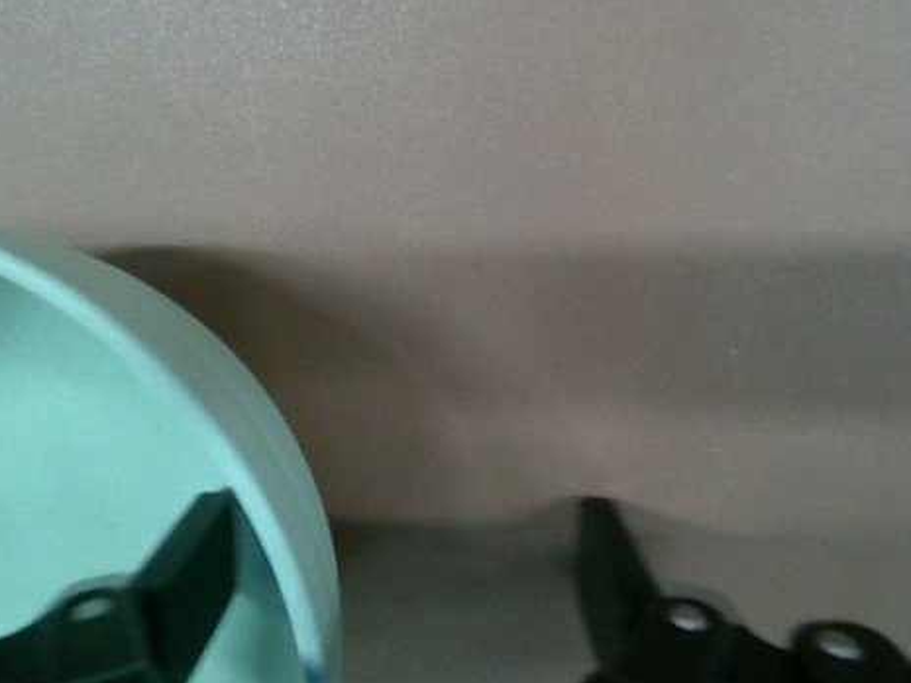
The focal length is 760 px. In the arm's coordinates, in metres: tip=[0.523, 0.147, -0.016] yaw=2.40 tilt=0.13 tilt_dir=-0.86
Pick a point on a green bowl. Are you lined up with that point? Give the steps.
Green bowl: at (34, 413)
Going straight down, the gripper lands at: (410, 526)
Error right in the image: about -0.077 m
Error up in the image: about 0.027 m
Image right, in the arm's axes = (cos(yaw), sin(yaw)) = (cos(2.40), sin(2.40)) = (-0.737, 0.675)
Image up, in the arm's axes = (-sin(yaw), cos(yaw)) = (-0.675, -0.737)
Move = error right * image right + error up * image up = -0.077 * (-0.737, 0.675) + 0.027 * (-0.675, -0.737) = (0.039, -0.072) m
Goal = tip + move = (0.523, 0.147) + (0.039, -0.072) = (0.562, 0.075) m
Length of the move = sqrt(0.039^2 + (-0.072)^2) = 0.082 m
Lined up (within 0.02 m)? 0.082 >= 0.02, so no
